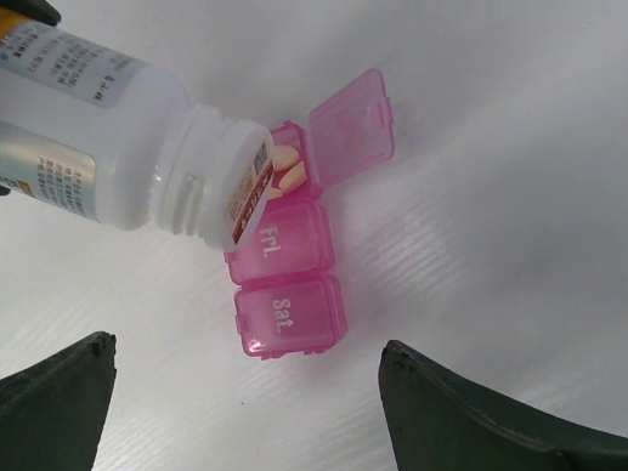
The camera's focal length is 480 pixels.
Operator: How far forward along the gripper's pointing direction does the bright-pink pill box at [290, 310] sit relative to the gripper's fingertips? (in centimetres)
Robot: About 2.6 centimetres, forward only.
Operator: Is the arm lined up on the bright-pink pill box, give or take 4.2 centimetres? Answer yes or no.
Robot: Yes.
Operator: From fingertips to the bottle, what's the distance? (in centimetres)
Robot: I'd put it at 7.7 centimetres.
